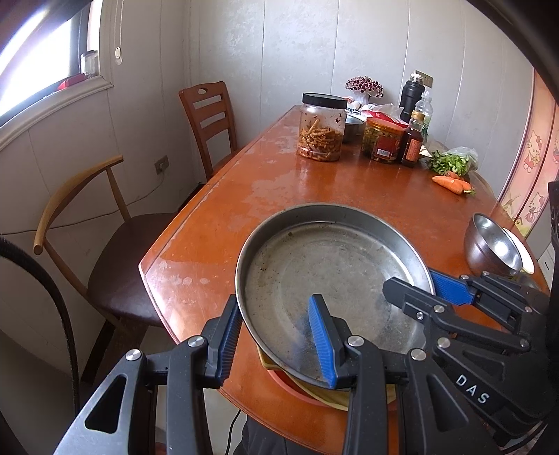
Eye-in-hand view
distance camera point (281, 129)
[A] 0.602m
[B] 0.360m
A
Depth of point (455, 255) from the viewer?
[A] 0.470m
[B] 0.240m
B
Compute the depth of point (180, 360) in camera coordinates.
[A] 0.023m
[B] 0.059m
[C] 0.037m
B
